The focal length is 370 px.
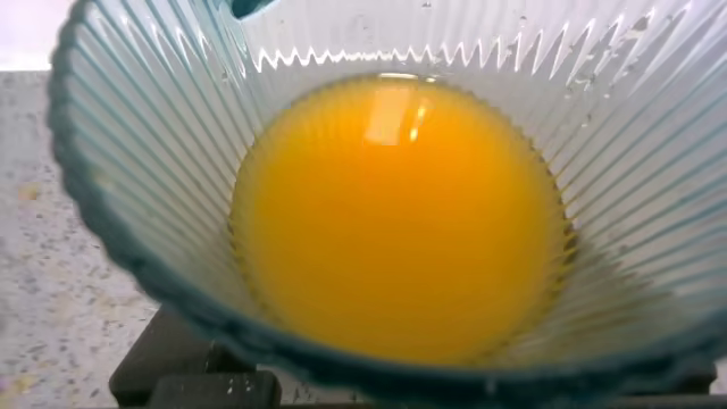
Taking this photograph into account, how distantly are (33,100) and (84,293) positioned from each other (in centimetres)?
14.9

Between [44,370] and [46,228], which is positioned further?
[46,228]

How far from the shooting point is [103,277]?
170 mm

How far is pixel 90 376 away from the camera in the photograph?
149 millimetres

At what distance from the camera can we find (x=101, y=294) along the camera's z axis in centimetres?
16.6

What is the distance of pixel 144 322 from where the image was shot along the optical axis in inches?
6.26

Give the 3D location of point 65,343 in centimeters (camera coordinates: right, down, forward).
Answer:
(-12.5, 6.0, 15.6)

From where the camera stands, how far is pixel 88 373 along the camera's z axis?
150mm

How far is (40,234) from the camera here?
0.184 m

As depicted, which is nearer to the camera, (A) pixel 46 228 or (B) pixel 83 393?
(B) pixel 83 393

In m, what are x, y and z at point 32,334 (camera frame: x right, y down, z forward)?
(-0.141, 0.057, 0.158)

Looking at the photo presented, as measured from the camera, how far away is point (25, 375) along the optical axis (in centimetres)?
15.0

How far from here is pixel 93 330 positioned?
0.520 feet

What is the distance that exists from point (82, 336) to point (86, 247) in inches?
1.74

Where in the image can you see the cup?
(125, 194)

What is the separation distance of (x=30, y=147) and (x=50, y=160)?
1.9cm

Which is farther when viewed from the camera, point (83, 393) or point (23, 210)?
point (23, 210)
